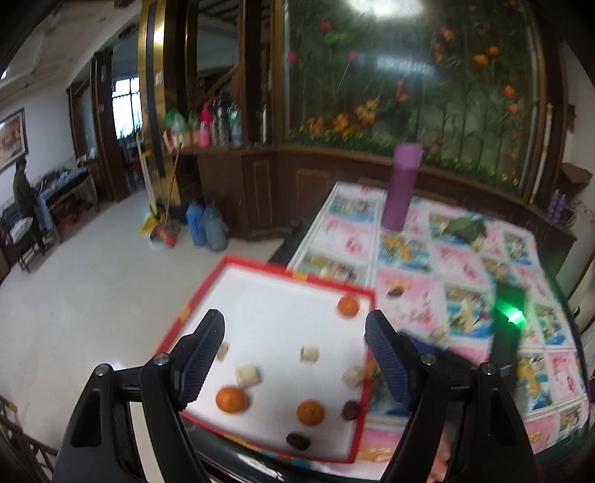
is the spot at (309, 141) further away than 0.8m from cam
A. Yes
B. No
A
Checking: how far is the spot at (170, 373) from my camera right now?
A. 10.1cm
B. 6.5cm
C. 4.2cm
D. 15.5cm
B
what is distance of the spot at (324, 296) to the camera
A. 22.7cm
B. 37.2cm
B
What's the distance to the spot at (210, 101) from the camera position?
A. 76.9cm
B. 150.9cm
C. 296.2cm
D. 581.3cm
B
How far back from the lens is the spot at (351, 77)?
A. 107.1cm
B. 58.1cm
A
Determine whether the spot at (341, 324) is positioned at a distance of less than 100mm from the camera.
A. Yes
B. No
B
